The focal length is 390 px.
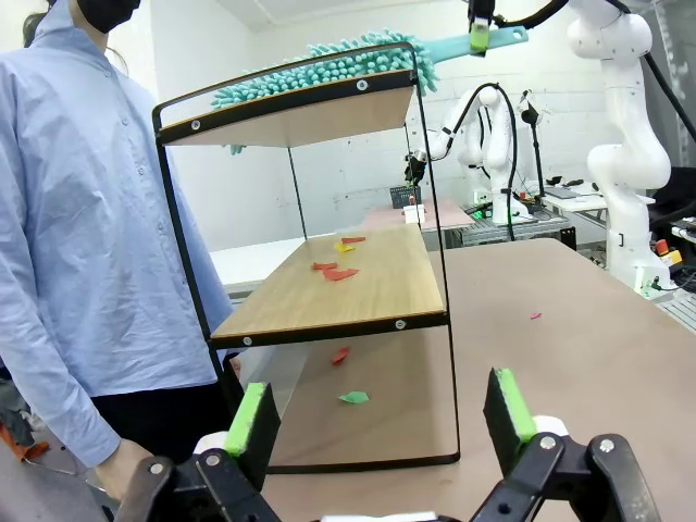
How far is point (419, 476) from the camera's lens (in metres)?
0.328

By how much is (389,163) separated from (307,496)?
3.435 metres

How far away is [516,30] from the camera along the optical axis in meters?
0.410

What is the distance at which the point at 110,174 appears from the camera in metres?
0.419

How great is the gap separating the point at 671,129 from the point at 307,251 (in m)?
4.002

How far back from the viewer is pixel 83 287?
39.1 cm

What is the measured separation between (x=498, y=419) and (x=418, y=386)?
0.383 m

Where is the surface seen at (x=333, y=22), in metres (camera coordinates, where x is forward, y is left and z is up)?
(3.251, 0.141, 2.329)

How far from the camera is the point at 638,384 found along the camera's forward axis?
0.362 m

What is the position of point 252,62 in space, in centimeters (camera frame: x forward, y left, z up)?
(326.1, 88.8, 190.5)

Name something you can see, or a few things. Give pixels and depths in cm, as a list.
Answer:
- shelf (336,282): 40.9 cm

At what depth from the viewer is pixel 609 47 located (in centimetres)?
64.5

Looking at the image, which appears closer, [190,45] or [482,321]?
[482,321]

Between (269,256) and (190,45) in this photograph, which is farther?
(190,45)

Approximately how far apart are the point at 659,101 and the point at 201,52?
4082mm

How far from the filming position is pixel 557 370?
44.2cm

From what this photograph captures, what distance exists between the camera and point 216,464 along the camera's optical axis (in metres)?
0.094

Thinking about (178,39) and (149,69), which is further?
(178,39)
